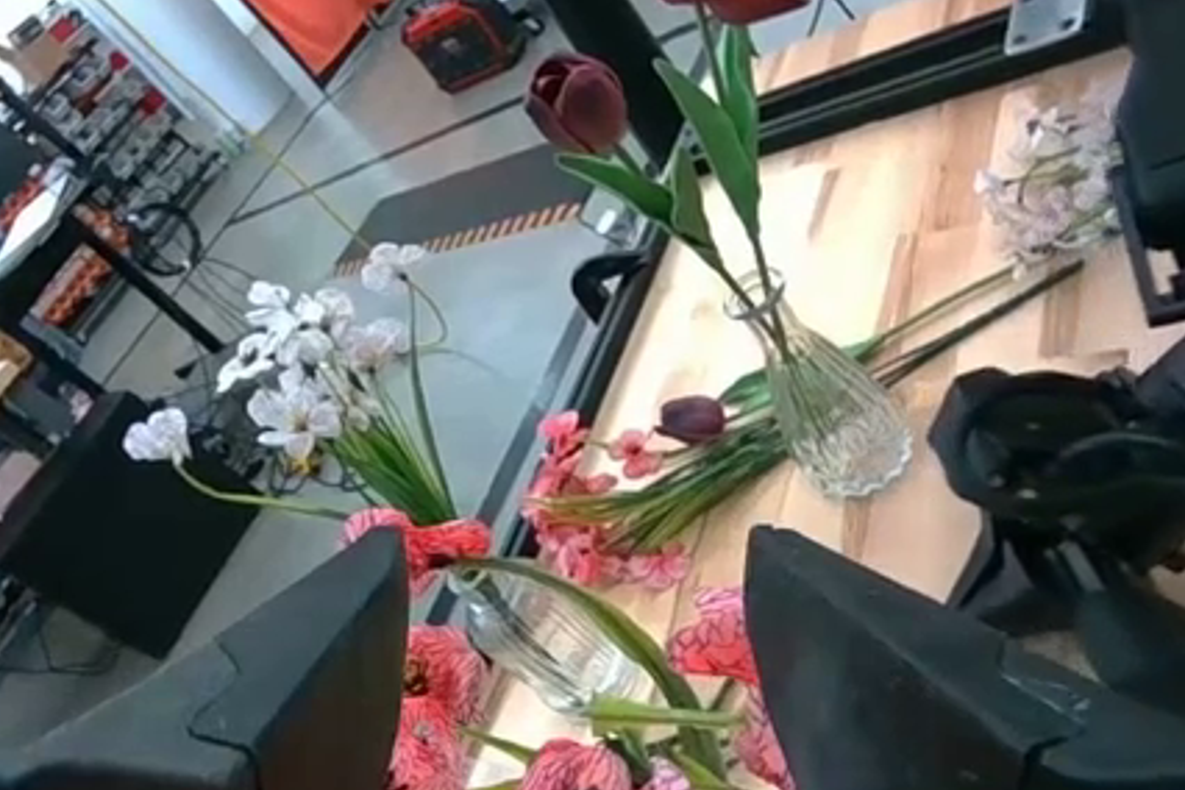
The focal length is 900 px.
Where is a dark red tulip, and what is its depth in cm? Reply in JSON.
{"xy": [574, 93], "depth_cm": 31.7}
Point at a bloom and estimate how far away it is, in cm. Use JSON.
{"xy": [393, 260], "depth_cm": 48.3}
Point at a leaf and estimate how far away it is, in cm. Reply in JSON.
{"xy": [605, 173], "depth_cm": 37.3}
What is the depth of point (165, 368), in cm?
409.4
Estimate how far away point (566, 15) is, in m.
1.628
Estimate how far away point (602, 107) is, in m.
0.328
